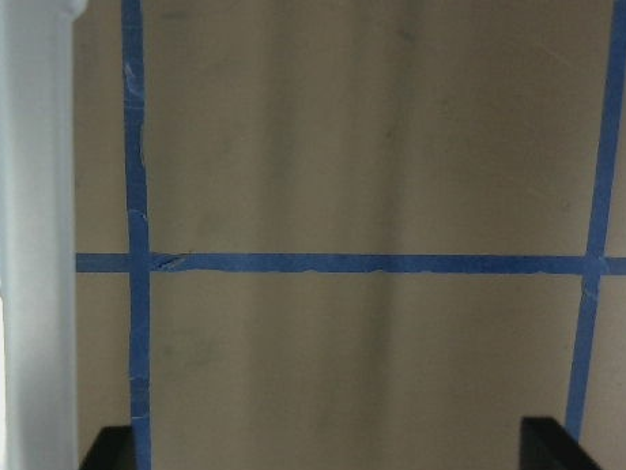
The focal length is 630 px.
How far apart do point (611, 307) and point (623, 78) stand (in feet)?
0.395

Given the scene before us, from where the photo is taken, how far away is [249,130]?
304 millimetres

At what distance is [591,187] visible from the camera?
333 millimetres

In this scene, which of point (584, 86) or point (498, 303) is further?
point (498, 303)

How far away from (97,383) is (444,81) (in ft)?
0.763

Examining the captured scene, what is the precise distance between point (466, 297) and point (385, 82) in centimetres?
12.0

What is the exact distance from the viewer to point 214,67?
295 millimetres

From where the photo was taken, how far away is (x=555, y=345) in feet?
1.154

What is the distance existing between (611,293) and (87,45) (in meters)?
0.296

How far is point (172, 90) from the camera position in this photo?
0.295 meters

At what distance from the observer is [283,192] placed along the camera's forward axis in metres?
0.314

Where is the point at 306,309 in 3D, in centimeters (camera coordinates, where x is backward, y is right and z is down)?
(-32.9, -0.3, 3.9)

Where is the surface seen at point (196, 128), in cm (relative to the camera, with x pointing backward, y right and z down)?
(-30.1, -5.6, -5.1)

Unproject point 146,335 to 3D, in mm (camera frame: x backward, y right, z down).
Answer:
(-321, -85, 52)

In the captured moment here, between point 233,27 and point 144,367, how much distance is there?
17.6 centimetres

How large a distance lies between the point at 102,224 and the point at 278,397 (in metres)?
0.129

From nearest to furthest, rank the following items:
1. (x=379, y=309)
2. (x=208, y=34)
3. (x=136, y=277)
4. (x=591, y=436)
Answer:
1. (x=208, y=34)
2. (x=136, y=277)
3. (x=379, y=309)
4. (x=591, y=436)

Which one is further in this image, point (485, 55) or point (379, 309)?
point (379, 309)

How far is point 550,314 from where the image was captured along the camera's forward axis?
0.347 m

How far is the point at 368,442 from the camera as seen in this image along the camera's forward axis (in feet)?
1.152

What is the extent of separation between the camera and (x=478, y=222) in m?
0.330

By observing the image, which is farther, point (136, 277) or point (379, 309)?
point (379, 309)

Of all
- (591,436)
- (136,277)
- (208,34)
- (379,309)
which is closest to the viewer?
(208,34)
